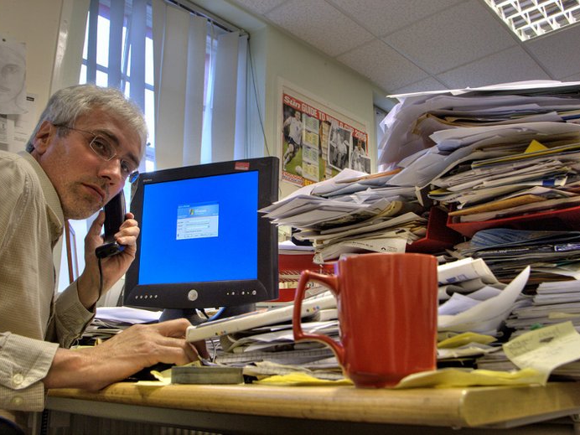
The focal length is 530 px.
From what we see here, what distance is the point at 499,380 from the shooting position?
1.32ft

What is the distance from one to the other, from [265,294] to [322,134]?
6.66ft

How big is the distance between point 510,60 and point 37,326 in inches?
129

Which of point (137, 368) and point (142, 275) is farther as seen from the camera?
point (142, 275)

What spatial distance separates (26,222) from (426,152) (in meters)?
0.67

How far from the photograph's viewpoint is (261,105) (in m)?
2.83

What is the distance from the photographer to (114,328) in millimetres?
1179

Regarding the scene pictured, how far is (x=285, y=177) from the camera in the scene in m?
2.81

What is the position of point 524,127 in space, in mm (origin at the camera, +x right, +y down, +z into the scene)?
(358, -137, 797)

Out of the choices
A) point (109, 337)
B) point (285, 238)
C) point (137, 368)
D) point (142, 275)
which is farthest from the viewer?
point (285, 238)

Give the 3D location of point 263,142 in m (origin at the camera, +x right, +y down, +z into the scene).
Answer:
(-0.14, -0.40, 2.79)

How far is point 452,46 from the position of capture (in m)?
3.13

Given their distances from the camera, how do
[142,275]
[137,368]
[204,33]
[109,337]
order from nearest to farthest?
[137,368] → [109,337] → [142,275] → [204,33]

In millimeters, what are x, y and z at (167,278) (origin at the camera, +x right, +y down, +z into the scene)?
(-319, 159, 1379)

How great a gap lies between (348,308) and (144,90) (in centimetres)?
214

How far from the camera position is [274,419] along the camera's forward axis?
3.07 ft

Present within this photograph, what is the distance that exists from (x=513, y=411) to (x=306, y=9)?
2.72 meters

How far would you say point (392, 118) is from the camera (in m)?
0.97

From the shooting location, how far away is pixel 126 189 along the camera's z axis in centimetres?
213

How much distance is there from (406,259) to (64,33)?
2.06 meters

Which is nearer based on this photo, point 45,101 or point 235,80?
point 45,101

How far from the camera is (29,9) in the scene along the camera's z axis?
200 cm
